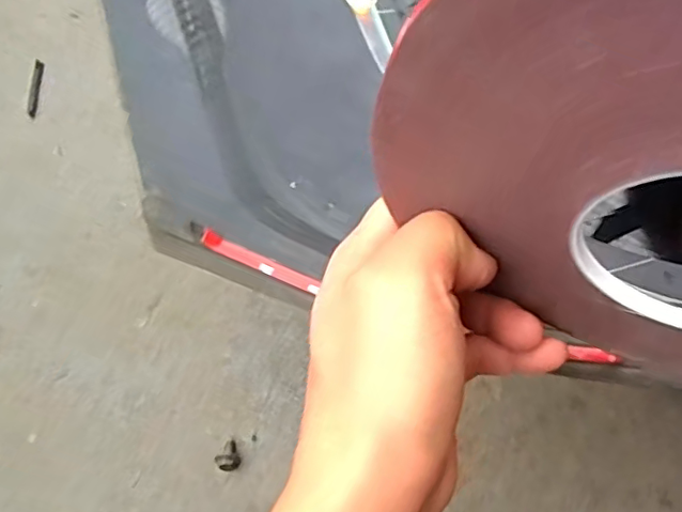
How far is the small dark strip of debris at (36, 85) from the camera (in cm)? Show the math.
Edges: (39, 60), (30, 118)
Real size ~ 5.7 cm
Apparent size = sqrt((39 - 30)**2 + (118 - 60)**2) = 59 px
Focal length ~ 610 px
Distance from the camera = focal length * real size / apparent size = 610 * 5.7 / 59 = 58.9 cm
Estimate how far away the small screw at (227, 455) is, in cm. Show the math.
Edges: (230, 439), (230, 471)
Real size ~ 2.6 cm
Apparent size = 471 - 439 = 32 px
Distance from the camera = focal length * real size / apparent size = 610 * 2.6 / 32 = 49.6 cm
